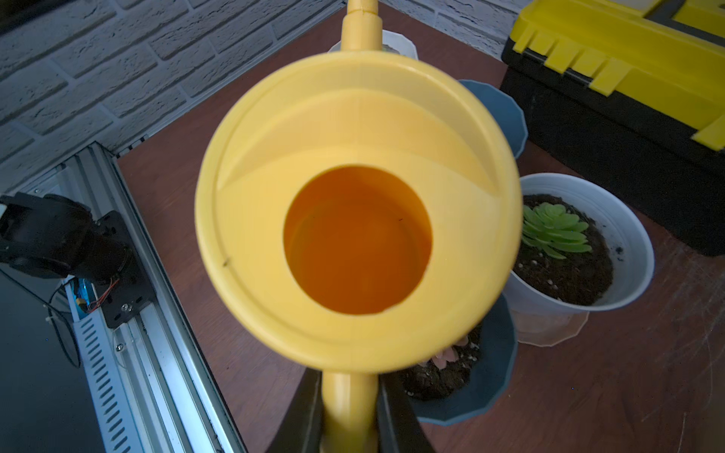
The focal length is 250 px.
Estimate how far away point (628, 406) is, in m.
0.270
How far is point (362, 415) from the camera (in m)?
0.064
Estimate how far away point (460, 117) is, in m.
0.070
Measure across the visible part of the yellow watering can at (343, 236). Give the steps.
True size ≈ 8.1 cm
Edge pixels: (250, 331), (477, 100)
Size in the image = √((477 − 250)² + (331 − 100)²) = 324 px
